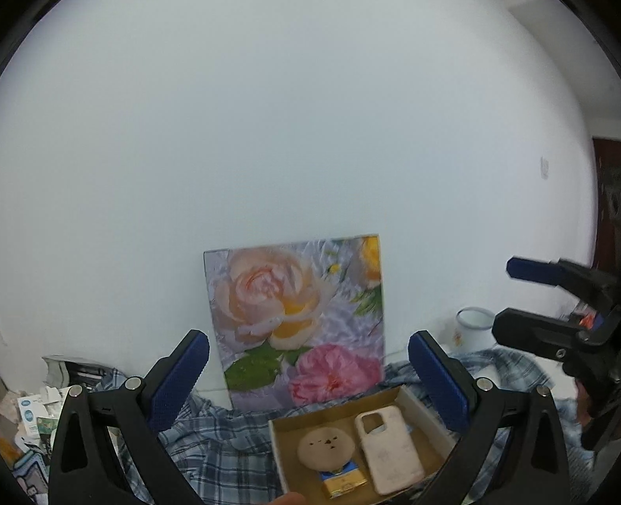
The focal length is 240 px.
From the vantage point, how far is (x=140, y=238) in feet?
1.108

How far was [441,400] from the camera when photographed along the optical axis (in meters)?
0.069

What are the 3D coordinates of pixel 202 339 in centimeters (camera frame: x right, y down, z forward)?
(-5.0, 4.0, 9.9)

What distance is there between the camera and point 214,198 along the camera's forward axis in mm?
362

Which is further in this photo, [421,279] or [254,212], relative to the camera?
[421,279]

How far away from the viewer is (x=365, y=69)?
383 millimetres

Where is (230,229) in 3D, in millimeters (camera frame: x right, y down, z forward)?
(-131, -38, 378)

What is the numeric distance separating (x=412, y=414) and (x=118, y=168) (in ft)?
2.182

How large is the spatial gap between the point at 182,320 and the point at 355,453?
14.45 inches

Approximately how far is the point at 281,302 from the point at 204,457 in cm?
28.6

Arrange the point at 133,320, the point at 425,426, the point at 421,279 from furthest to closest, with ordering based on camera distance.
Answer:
the point at 421,279 → the point at 133,320 → the point at 425,426

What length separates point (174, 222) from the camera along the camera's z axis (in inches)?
13.81

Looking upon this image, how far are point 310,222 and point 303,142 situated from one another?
140mm

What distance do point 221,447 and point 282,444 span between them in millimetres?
97

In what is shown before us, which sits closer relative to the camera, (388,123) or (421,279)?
(388,123)

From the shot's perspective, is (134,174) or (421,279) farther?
(421,279)

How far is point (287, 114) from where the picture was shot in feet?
1.207

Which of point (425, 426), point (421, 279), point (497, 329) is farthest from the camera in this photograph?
point (421, 279)

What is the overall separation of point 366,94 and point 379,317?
1.412ft

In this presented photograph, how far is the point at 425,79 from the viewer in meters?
0.420

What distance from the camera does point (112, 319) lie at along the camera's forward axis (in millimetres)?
338

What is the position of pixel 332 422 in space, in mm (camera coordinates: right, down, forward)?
(37, 284, 331)

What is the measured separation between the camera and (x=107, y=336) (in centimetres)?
33.7
